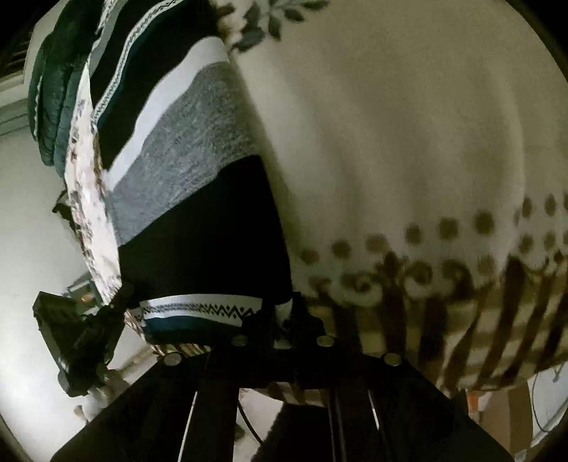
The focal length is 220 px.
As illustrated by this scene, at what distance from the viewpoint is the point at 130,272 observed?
18.0 cm

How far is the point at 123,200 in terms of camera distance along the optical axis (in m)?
0.166

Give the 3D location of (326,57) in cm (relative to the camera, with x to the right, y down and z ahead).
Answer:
(1.5, -6.9, 6.0)

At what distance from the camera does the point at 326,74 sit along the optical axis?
0.207ft

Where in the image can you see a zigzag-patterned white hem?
[202,307]

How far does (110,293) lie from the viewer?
321mm

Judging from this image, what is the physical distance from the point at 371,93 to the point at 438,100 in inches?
0.98

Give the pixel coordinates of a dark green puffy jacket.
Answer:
(53, 92)

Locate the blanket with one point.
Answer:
[408,142]

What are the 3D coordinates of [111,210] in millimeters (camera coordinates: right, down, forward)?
(-197, -34, 182)

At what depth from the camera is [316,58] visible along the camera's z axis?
0.062 metres

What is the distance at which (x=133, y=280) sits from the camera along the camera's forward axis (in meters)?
0.180

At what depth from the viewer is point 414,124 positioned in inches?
2.24

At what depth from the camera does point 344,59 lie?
5.7cm
